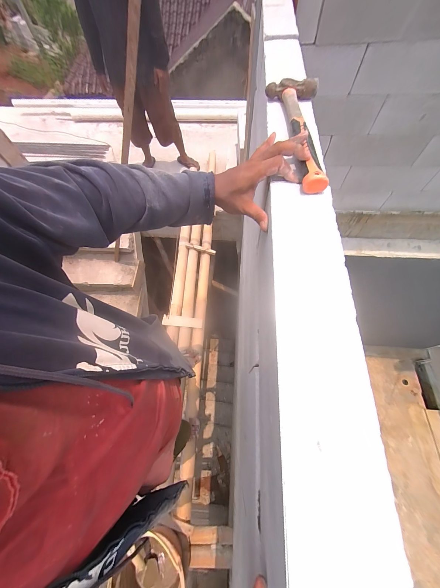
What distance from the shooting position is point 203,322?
1.586 metres

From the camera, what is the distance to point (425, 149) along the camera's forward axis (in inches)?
60.05

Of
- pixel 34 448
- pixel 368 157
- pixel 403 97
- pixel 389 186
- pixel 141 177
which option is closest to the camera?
pixel 34 448

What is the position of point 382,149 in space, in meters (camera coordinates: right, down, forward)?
(1.152, -1.019, 1.558)

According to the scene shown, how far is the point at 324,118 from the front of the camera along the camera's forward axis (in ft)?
4.621

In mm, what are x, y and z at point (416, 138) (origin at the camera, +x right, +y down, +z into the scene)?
(1307, -1035, 1465)

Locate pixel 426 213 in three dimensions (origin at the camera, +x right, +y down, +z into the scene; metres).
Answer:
(1.937, -0.757, 2.067)

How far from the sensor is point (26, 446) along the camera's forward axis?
174 millimetres

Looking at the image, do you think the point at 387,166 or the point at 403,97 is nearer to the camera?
the point at 403,97

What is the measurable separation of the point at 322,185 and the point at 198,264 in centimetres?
150.9

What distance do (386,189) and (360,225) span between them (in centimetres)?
46.0

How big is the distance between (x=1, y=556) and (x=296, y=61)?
1188 mm

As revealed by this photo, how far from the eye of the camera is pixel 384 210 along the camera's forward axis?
2066mm

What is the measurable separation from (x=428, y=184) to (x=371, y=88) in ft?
3.338

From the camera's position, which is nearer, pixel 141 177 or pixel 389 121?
pixel 141 177

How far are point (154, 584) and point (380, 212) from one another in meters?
3.031

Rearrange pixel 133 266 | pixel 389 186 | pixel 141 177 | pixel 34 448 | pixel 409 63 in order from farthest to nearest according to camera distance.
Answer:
pixel 133 266 → pixel 389 186 → pixel 409 63 → pixel 141 177 → pixel 34 448

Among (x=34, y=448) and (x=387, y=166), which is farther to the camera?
(x=387, y=166)

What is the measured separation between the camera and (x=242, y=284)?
1.289 m

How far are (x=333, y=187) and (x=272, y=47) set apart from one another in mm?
1454

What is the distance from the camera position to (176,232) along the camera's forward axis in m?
2.572

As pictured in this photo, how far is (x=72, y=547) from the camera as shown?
0.215 meters

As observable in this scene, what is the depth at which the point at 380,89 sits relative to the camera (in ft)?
4.124
